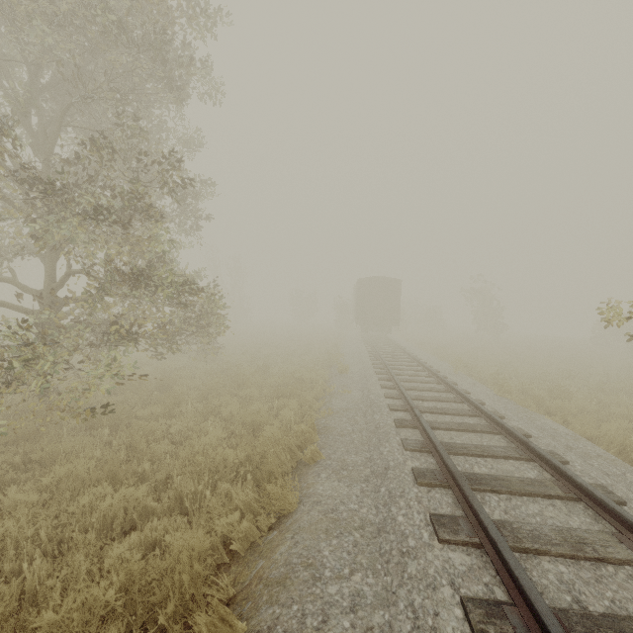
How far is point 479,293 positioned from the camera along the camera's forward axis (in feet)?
105

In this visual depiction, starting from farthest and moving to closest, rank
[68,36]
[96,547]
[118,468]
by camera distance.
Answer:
[68,36] > [118,468] > [96,547]

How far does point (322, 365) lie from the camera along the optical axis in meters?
14.9

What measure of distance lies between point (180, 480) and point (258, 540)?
1908 millimetres

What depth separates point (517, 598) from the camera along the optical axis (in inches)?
97.3

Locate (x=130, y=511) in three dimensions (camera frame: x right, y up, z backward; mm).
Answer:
(-2425, -2541, -4117)

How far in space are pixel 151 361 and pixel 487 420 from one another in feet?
41.5

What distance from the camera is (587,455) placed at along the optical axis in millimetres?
5629

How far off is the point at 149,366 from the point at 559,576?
1299 centimetres

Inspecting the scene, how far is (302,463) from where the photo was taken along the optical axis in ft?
17.6

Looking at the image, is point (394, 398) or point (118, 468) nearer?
point (118, 468)

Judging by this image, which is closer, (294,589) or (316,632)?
(316,632)

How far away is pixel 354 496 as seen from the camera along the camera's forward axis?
416 centimetres

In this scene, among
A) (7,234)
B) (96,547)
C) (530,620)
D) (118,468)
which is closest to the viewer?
(530,620)

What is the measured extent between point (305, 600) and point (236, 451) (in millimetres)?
2909

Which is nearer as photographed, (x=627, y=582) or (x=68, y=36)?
(x=627, y=582)

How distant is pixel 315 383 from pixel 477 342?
2198cm

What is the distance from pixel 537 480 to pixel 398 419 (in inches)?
102

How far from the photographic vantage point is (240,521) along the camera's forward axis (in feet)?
14.3

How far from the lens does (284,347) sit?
19.3 metres

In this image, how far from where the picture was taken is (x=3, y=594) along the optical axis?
2.94 meters

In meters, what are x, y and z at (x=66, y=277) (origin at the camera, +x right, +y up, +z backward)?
(-5.93, 0.93, -7.51)
